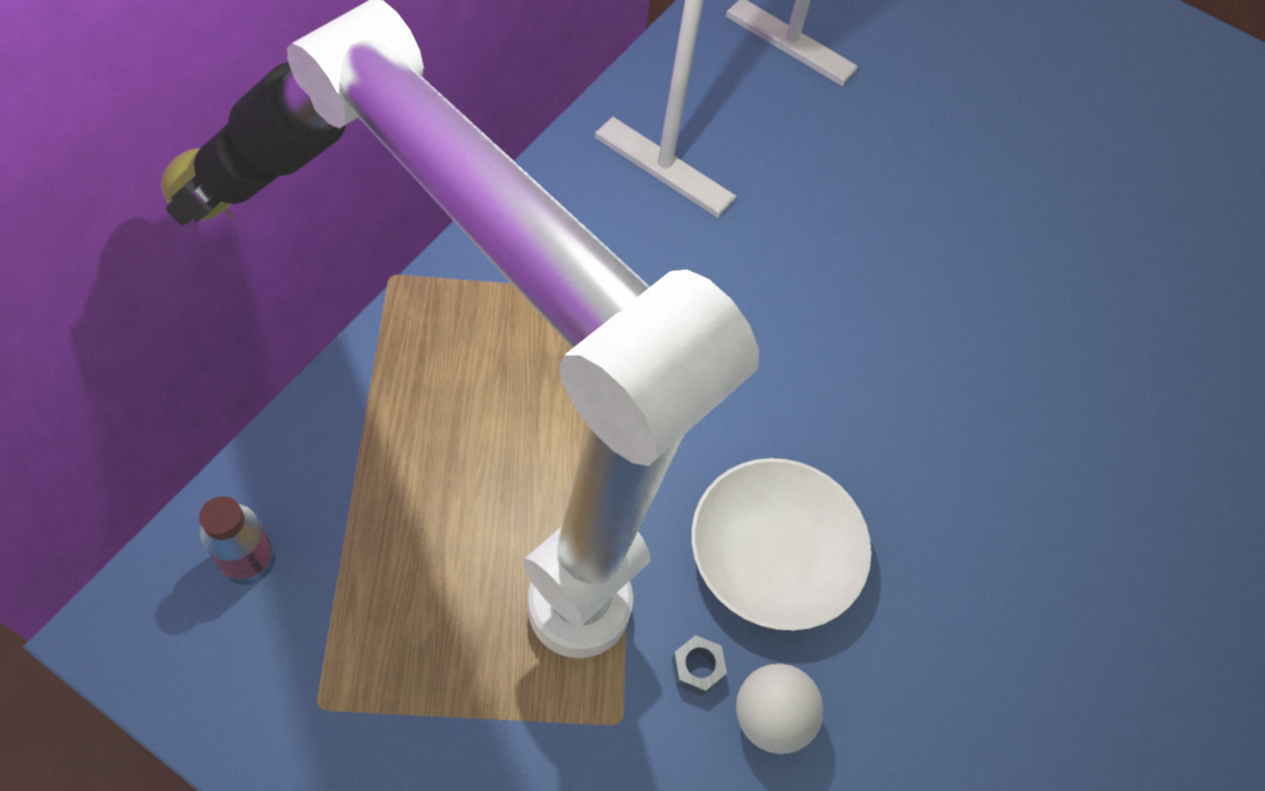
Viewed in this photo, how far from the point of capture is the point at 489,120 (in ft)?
5.25

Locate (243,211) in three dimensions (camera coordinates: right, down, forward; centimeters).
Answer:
(-43.8, -20.7, 121.3)

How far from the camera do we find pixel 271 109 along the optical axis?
0.79m

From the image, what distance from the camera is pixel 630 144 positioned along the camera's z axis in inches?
44.05

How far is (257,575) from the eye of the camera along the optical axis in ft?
2.84

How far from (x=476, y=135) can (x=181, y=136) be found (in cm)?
56.3

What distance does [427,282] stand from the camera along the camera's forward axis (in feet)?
3.38

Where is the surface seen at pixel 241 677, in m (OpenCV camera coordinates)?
(-0.304, 0.220, 0.839)

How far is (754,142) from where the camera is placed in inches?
45.36

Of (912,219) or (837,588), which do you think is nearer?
(837,588)

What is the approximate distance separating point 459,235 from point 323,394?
0.692ft

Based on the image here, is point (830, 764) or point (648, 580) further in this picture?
point (648, 580)

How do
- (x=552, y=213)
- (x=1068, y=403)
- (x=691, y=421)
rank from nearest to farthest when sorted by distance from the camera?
(x=691, y=421), (x=552, y=213), (x=1068, y=403)

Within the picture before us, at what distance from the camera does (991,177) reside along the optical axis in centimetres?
116.0

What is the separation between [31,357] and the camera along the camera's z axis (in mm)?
1053

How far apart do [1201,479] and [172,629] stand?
0.91 m

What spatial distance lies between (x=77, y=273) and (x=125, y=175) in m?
0.11
